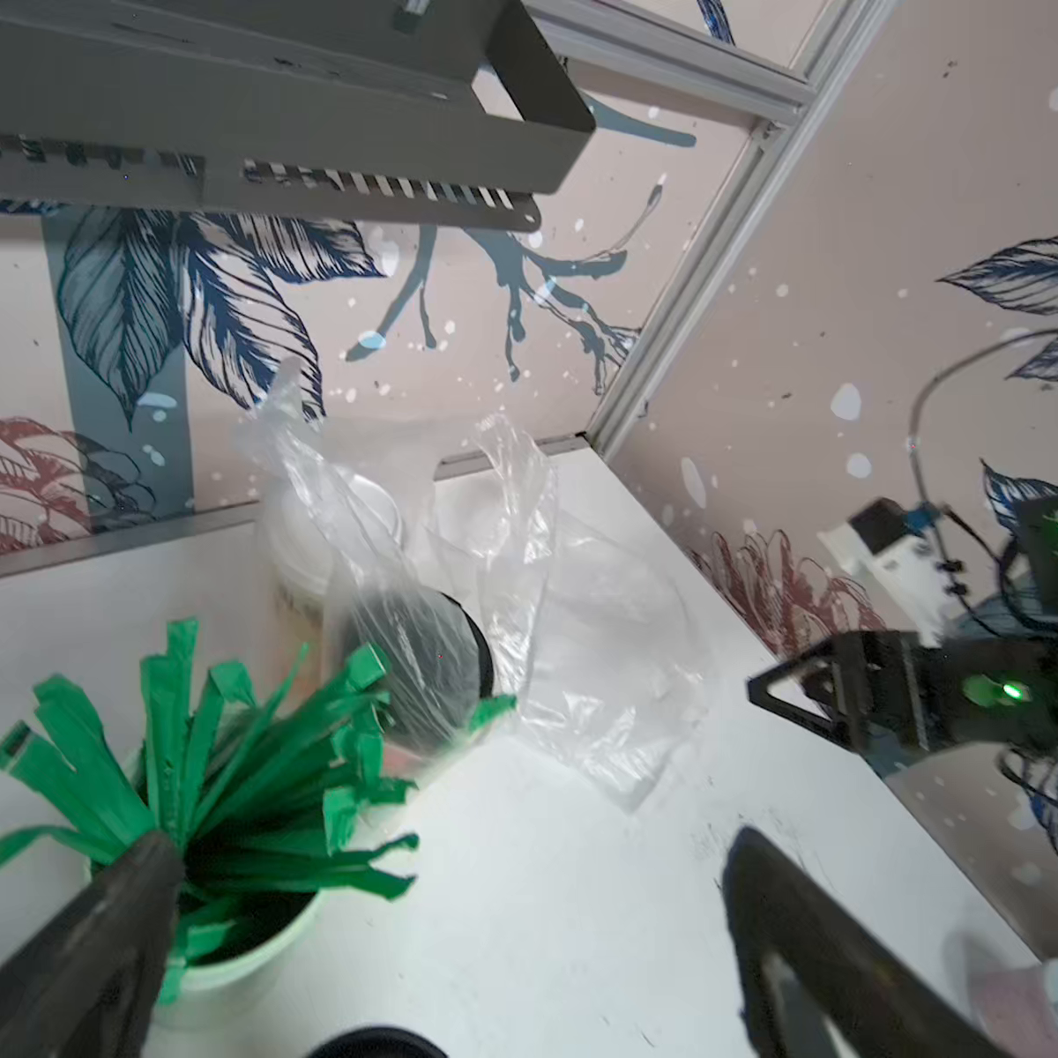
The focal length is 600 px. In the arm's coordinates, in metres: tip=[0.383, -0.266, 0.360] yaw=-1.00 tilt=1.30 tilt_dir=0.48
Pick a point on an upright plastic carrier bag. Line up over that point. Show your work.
Upright plastic carrier bag: pixel (417, 641)
Spot straight below the gripper: below the image
Error right in the image ≈ 0.023 m
Error up in the image ≈ 0.117 m
Image right, in the arm's axes = (cos(yaw), sin(yaw)) = (cos(-1.00), sin(-1.00)) = (0.540, -0.841)
Image up, in the arm's axes = (-sin(yaw), cos(yaw)) = (0.841, 0.540)
Move = error right · image right + error up · image up = 0.023 · (0.540, -0.841) + 0.117 · (0.841, 0.540) = (0.111, 0.044) m
New position = tip + move = (0.383, -0.266) + (0.111, 0.044) = (0.494, -0.222) m
Distance to move = √(0.111² + 0.044²) = 0.119 m
Lined up already (within 0.02 m)? 0.119 ≥ 0.02, so no
